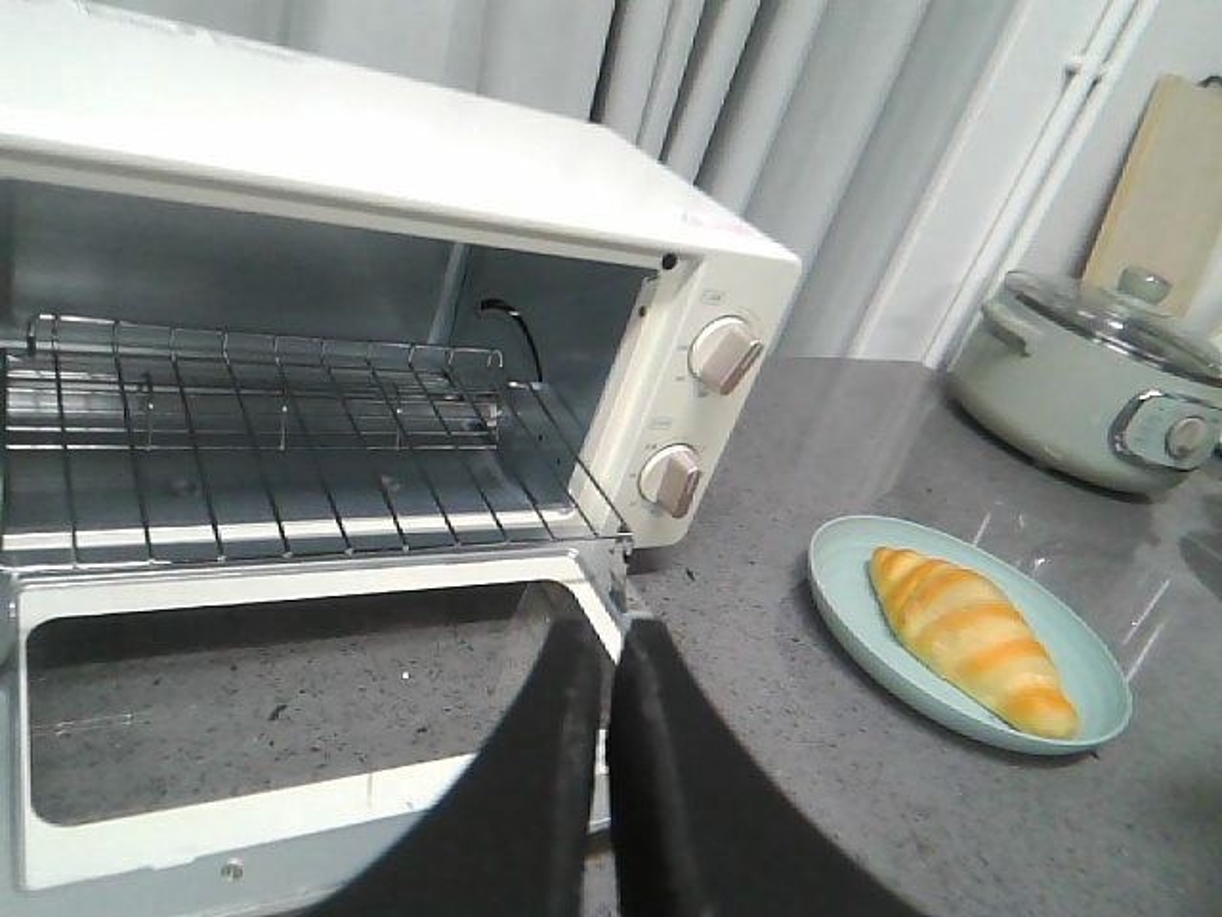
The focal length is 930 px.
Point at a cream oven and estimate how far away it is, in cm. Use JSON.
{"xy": [375, 352], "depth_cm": 58.5}
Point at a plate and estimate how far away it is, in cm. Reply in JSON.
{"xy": [842, 545], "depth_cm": 60.5}
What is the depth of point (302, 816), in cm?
30.3
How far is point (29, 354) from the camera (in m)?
0.476
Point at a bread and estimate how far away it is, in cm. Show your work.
Pixel: (948, 612)
Edge pixels: (949, 679), (1005, 599)
Size in the image = √((1005 − 949)² + (679 − 599)²) = 98 px
Real size ≈ 5.5 cm
Depth = focal length × real size ÷ size in the image = 930 × 5.5 ÷ 98 = 52.2 cm
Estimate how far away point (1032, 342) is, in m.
0.875
